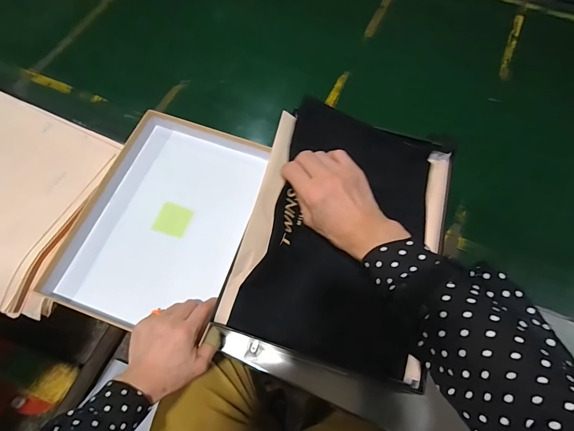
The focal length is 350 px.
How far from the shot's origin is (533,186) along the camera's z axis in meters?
0.72

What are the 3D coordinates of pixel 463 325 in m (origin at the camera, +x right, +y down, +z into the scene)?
(0.141, 0.088, 0.277)

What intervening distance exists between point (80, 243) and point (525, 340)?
0.57m

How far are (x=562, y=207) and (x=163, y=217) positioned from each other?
2.434 feet

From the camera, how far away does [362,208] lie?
14.20 inches

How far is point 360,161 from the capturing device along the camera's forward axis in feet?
1.61

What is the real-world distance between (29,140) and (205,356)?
1.569ft

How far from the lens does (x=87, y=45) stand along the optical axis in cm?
76.2

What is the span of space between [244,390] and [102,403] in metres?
0.24

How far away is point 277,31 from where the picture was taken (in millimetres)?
751

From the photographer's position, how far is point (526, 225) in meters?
0.72

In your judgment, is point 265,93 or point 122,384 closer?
point 122,384

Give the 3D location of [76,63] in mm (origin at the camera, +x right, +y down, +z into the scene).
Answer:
(-457, -329, 753)

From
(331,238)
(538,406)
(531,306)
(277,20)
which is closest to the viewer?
(538,406)

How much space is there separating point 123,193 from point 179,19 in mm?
696

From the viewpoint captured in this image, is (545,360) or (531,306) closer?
(545,360)

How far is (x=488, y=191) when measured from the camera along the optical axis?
778 mm

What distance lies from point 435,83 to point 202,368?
782 millimetres

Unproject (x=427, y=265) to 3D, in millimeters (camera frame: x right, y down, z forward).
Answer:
(129, 45, 318)

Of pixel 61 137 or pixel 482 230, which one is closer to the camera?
pixel 61 137

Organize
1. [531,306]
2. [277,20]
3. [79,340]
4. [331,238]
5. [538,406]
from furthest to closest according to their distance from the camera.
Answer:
[79,340]
[277,20]
[331,238]
[531,306]
[538,406]

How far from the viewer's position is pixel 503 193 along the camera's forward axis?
759 millimetres

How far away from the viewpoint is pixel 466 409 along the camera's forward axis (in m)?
0.27
